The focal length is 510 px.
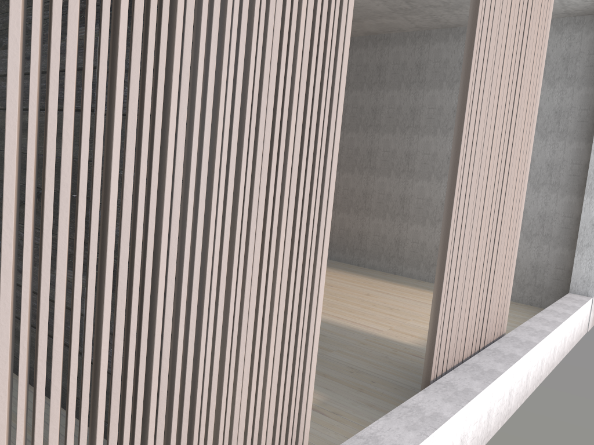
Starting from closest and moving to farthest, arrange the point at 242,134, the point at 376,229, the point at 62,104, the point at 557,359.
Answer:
the point at 242,134 < the point at 62,104 < the point at 557,359 < the point at 376,229

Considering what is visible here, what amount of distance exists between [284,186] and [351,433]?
4.72 ft

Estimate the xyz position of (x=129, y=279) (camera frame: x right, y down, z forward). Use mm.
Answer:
(-339, 115, 1039)

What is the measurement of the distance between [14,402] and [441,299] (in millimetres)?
1934

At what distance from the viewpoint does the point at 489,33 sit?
2255 mm

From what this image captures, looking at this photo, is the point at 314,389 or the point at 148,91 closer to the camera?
the point at 148,91

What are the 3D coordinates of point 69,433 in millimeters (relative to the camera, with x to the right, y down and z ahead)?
(-411, 383, 931)

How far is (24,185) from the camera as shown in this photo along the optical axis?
2.41 meters

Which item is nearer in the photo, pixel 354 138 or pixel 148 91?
pixel 148 91

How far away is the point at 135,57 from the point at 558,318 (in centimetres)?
357

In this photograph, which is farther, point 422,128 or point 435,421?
point 422,128

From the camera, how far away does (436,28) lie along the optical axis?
5557 millimetres

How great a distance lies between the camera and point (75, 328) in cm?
91

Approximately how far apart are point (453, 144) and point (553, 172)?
322cm

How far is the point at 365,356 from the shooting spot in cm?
324

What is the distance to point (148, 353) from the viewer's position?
1082 mm

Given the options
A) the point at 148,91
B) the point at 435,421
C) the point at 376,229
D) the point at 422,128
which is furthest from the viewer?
the point at 376,229

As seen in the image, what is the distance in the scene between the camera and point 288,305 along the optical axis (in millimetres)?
1393

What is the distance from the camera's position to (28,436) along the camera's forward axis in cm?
201

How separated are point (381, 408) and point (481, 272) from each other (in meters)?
0.85

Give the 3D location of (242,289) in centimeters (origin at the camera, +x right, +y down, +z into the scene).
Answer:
(-13, 16, 126)

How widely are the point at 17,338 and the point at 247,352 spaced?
1.76 m

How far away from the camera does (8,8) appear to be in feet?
8.11
